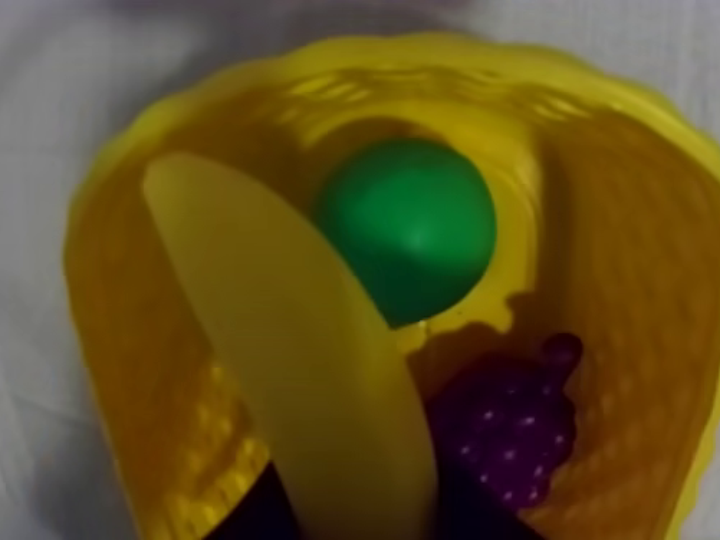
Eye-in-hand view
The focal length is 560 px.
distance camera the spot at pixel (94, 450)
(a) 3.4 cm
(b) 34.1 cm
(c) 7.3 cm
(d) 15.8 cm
b
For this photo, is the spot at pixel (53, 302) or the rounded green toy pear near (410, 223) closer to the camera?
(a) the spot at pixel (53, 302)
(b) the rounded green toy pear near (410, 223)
b
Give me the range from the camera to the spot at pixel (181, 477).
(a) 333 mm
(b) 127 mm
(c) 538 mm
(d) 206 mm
d
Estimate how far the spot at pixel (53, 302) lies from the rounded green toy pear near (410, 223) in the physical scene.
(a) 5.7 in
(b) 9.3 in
b
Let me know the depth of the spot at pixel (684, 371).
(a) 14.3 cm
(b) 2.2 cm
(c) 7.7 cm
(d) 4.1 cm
a
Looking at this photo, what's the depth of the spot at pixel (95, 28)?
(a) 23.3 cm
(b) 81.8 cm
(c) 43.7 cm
a
